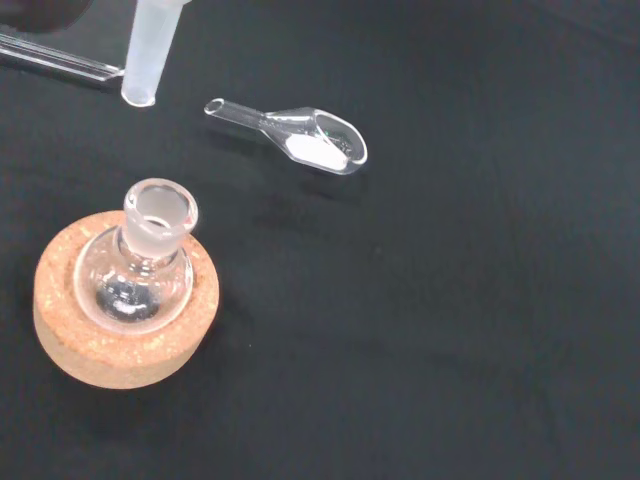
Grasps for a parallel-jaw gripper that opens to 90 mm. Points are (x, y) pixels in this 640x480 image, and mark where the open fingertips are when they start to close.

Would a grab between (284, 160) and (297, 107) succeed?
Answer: Yes

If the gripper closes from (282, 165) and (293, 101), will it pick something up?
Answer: Yes

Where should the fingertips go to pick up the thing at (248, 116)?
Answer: [[293, 169], [300, 103]]

